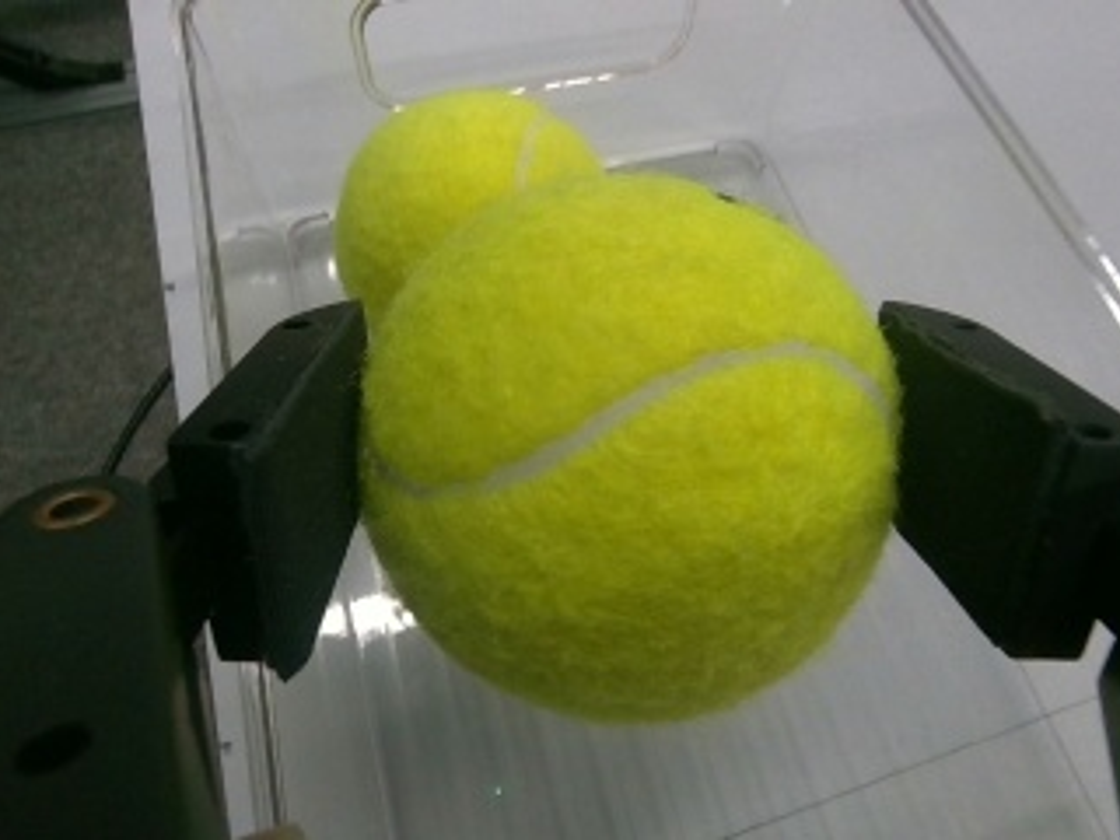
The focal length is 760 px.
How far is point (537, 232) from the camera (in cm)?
6.9
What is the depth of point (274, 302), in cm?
21.1
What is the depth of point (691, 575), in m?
0.063
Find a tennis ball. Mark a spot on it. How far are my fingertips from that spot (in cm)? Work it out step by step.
Where the fingertips would meet: pixel (604, 387), depth ≈ 10.8 cm
Tennis ball: pixel (635, 393), depth ≈ 6.1 cm
Forward = object depth - fingertip depth = 6.1 - 10.8 = -4.7 cm
Right of the fingertips ≈ 0.1 cm
Down from the fingertips ≈ 0.3 cm
Distance = sqrt(forward^2 + right^2 + down^2) = sqrt((-4.7)^2 + 0.1^2 + 0.3^2) = 4.7 cm
